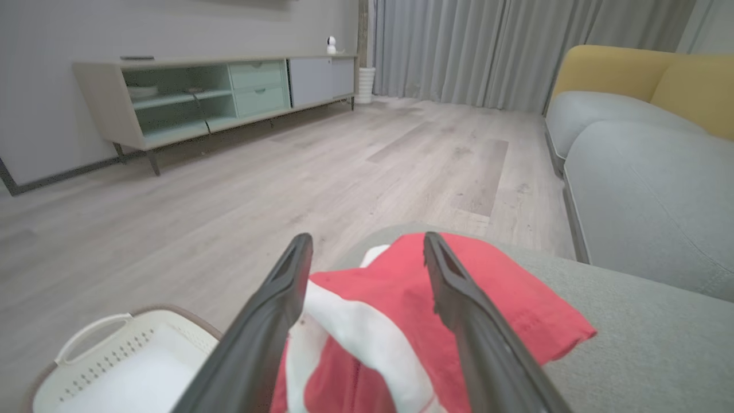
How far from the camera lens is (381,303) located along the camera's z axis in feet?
0.394

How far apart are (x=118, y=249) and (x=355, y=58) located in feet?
7.912

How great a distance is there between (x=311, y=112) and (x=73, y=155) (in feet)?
5.817

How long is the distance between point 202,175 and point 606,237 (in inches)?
62.34

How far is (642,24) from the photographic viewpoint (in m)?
2.356

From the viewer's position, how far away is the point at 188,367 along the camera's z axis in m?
0.499

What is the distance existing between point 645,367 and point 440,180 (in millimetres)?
1256

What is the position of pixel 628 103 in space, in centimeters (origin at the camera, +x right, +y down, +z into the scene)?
(146.1, -65.4, 151.0)

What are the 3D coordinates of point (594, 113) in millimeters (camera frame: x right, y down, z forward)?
(1077, -505, 1298)

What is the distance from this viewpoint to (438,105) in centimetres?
315.7

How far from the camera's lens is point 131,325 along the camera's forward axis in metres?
0.489

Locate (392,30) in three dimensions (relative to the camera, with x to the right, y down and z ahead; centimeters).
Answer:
(29.4, -226.2, 330.7)

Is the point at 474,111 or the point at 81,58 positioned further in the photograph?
the point at 474,111

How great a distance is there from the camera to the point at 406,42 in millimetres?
3297

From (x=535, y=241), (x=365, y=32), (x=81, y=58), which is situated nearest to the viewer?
(x=535, y=241)

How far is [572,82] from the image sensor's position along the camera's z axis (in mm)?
2119

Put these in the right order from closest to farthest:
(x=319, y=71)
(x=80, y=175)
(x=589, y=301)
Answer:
(x=589, y=301) → (x=80, y=175) → (x=319, y=71)

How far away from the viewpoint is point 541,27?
8.838 feet

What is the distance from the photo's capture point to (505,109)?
314.4 cm

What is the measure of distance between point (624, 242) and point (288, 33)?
255.2 centimetres

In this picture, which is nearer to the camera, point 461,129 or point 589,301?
point 589,301

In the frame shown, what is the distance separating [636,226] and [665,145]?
0.474 metres

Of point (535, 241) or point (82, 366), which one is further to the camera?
point (535, 241)
